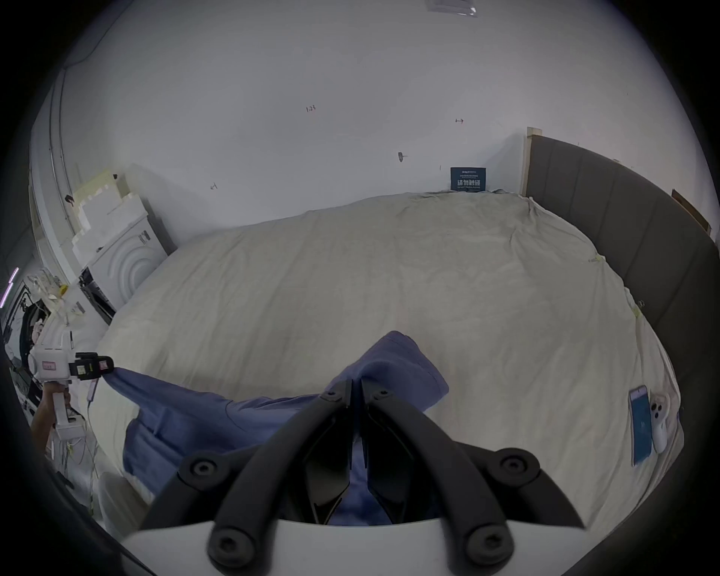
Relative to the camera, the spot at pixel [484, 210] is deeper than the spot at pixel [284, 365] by 28.8 cm.
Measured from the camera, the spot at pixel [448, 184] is 86.0 cm away.
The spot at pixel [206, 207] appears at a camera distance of 98.9 cm.
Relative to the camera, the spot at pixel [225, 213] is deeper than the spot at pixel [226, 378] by 68.0 cm.
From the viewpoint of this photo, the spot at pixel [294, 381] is 32.4 cm away.
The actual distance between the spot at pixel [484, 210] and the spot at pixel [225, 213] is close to 127.9 cm.
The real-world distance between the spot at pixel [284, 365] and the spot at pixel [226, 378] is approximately 13.2 cm.
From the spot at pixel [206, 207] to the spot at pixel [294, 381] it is 122.2 cm.
